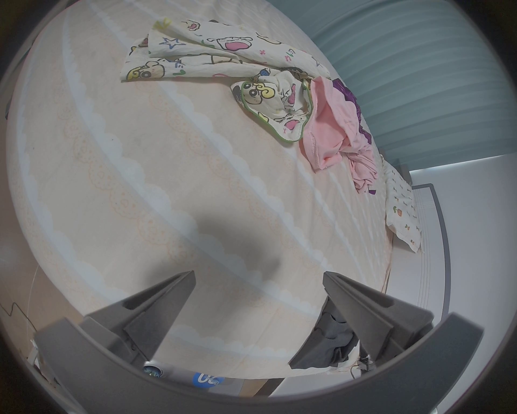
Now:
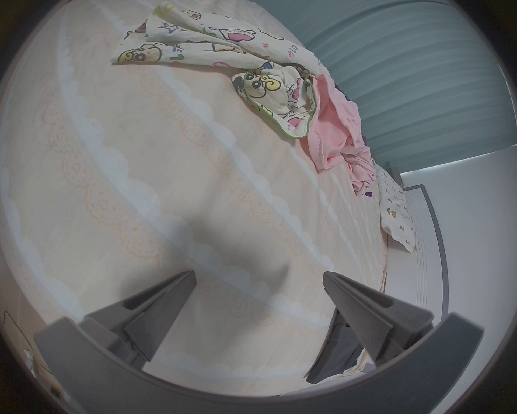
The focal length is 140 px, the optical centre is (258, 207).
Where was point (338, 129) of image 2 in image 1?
[334, 130]
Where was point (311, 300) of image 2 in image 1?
[301, 290]
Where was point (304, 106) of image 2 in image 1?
[301, 108]
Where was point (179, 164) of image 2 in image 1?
[185, 171]
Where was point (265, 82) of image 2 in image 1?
[261, 90]
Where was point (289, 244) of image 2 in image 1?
[280, 237]
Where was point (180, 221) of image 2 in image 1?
[186, 216]
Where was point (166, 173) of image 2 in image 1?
[175, 179]
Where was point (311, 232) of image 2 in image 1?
[303, 227]
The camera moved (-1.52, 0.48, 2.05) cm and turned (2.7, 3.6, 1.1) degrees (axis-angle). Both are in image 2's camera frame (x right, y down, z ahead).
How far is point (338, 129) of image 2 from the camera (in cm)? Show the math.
In image 1: (334, 130)
Lens distortion: too large to triangulate
Depth by eye ≈ 17.9 cm
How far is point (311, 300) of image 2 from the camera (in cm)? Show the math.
In image 1: (301, 290)
Lens distortion: too large to triangulate
Depth by eye ≈ 14.9 cm
